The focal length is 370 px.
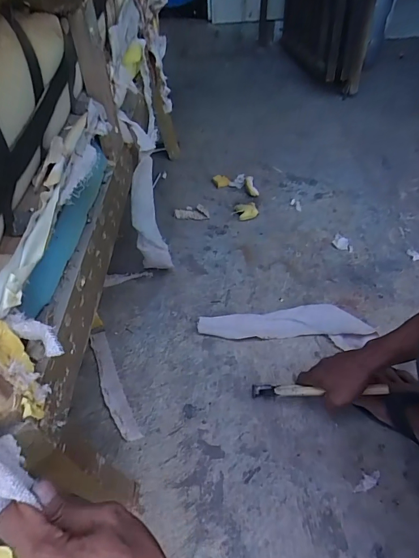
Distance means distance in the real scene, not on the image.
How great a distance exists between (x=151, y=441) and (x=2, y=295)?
0.445 m

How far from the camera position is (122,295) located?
33.05 inches

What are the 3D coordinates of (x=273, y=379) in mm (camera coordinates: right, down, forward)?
(118, 186, 687)

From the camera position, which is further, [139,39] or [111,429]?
[139,39]

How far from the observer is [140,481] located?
57.7cm

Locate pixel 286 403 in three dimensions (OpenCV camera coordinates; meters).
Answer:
(0.135, 0.219, 0.653)

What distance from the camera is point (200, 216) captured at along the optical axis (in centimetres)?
102.1

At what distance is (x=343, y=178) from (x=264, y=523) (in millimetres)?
968

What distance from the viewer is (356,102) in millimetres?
1599

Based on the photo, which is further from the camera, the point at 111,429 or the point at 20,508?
the point at 111,429

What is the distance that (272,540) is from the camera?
52.5 cm

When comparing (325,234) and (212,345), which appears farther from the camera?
(325,234)

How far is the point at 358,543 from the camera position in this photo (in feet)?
1.709

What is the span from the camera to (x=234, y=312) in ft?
2.583

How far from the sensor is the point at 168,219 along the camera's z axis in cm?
100.3

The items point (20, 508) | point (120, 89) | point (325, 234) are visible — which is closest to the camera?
point (20, 508)

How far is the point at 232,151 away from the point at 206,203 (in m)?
0.497

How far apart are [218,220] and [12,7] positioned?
0.751m

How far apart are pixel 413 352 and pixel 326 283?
34.4cm

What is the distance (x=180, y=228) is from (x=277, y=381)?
1.613ft

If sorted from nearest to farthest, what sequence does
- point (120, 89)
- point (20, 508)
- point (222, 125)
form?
point (20, 508), point (120, 89), point (222, 125)

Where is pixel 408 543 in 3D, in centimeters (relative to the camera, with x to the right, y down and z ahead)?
(27.7, 36.7, 51.5)

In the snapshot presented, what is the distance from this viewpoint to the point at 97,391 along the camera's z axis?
2.234 ft
